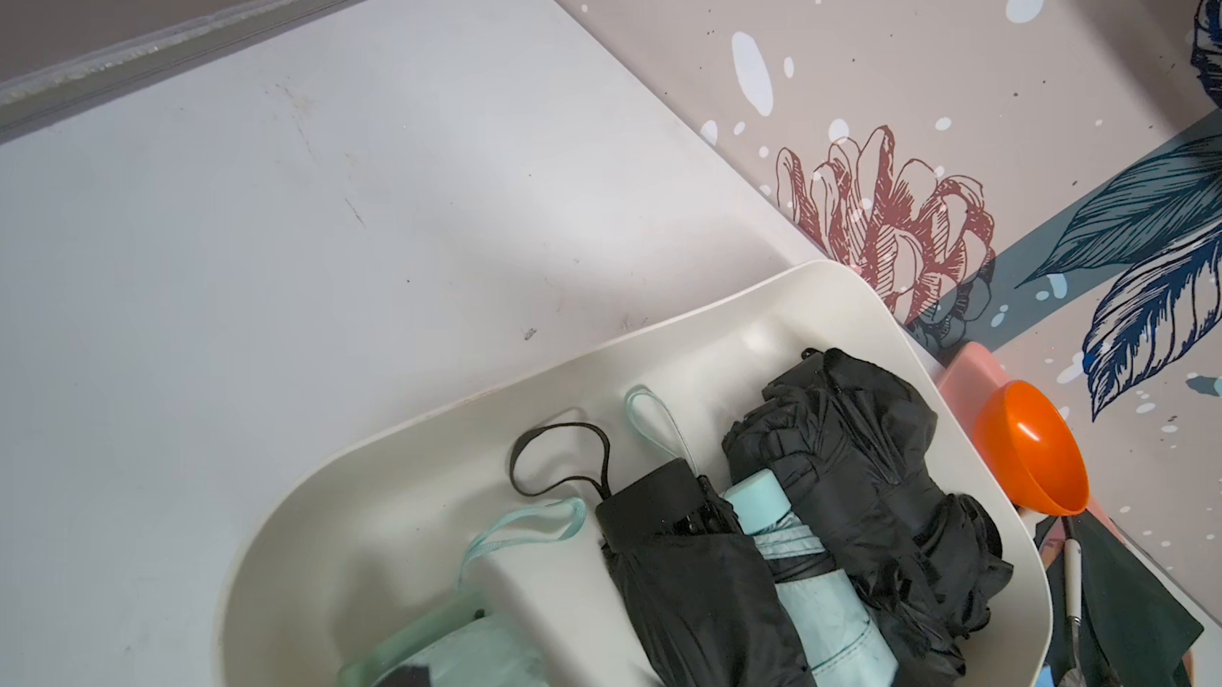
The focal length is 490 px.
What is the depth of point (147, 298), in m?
0.201
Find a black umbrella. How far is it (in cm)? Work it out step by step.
Pixel: (842, 426)
Endpoints: (774, 380), (988, 610)
Size in the image = √((988 - 774)² + (610 - 380)²) = 314 px
Actual size ≈ 18.1 cm
Distance from the camera = focal length · actual size / size in the image = 490 · 18.1 / 314 = 28.2 cm
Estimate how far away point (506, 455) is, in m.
0.244
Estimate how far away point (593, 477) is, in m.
0.265
